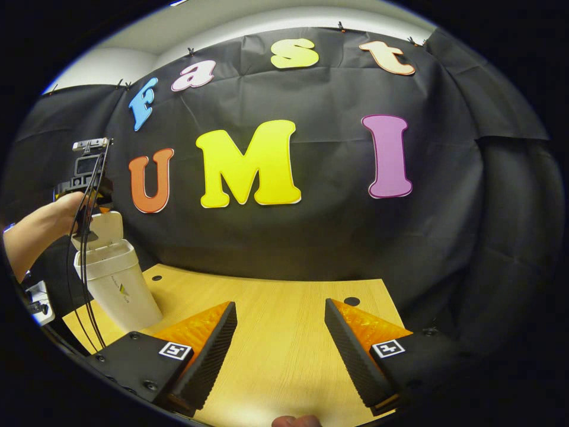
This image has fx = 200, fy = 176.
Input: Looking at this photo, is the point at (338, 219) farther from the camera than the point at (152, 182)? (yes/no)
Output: no
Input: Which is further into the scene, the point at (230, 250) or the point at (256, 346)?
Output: the point at (230, 250)
